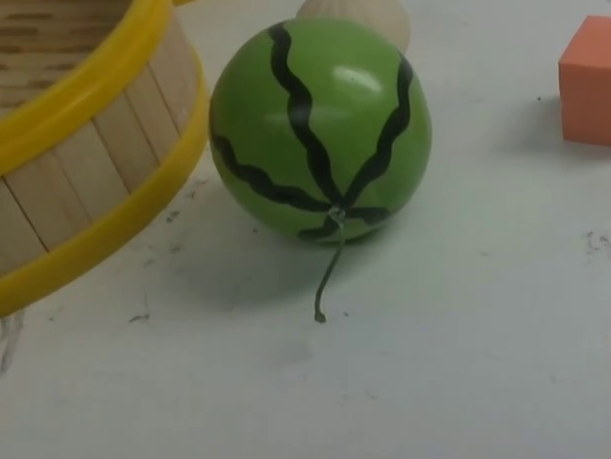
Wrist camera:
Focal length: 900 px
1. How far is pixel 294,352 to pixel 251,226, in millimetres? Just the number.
69
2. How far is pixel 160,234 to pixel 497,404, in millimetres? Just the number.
157
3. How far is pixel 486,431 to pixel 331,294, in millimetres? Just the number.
79
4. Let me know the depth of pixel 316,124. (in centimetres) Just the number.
27.9
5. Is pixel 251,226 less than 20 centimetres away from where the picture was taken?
No.
